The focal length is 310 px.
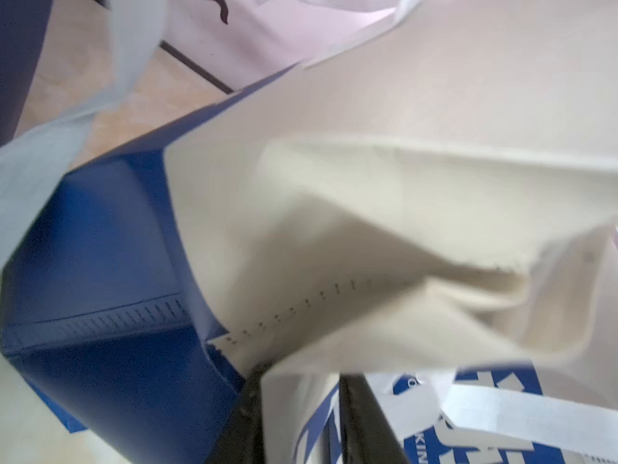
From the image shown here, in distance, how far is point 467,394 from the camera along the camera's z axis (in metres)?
0.23

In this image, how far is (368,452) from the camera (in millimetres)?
65

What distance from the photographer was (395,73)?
57 millimetres

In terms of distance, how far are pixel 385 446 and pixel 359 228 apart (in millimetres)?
40

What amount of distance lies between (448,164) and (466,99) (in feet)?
0.03

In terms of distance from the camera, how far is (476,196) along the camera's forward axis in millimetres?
52

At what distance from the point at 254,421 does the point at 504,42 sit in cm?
8.5

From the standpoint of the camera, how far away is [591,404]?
0.687 ft

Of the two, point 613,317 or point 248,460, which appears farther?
point 613,317

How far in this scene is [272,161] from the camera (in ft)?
0.20

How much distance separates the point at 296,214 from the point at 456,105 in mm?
35

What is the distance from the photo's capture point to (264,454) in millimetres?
72

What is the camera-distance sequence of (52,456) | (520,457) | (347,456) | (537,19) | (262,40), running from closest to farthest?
1. (537,19)
2. (347,456)
3. (52,456)
4. (520,457)
5. (262,40)

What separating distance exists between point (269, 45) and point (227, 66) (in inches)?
2.28

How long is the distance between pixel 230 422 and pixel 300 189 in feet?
0.17

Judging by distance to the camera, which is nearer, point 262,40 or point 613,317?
point 613,317

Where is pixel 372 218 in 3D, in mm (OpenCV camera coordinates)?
(12, -3, 62)

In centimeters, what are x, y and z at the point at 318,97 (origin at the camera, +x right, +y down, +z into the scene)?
(0.2, -2.5, 6.1)

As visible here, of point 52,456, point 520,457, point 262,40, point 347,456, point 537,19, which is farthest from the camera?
point 262,40

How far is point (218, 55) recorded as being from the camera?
13.88 inches

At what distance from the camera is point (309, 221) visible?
0.218 ft

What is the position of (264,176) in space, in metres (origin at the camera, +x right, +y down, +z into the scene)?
(-0.009, -0.011, 0.063)

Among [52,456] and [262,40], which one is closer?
[52,456]
